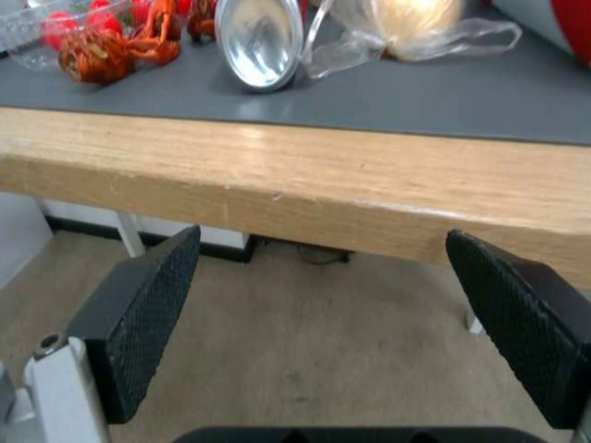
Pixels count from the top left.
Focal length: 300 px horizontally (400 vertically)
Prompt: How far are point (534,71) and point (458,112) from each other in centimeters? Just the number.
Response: 8.9

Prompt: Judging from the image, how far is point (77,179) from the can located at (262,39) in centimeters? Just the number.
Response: 13.3

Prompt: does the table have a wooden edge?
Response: yes, it does

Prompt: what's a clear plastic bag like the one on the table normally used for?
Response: it's normally used for holding food or other small items and keeping them clean.

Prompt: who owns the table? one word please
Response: unknown

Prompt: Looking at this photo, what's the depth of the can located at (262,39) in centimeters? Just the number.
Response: 20.2

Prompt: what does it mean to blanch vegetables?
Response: boil them briefly, then cool them in ice water

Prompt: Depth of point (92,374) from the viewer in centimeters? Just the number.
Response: 7.5

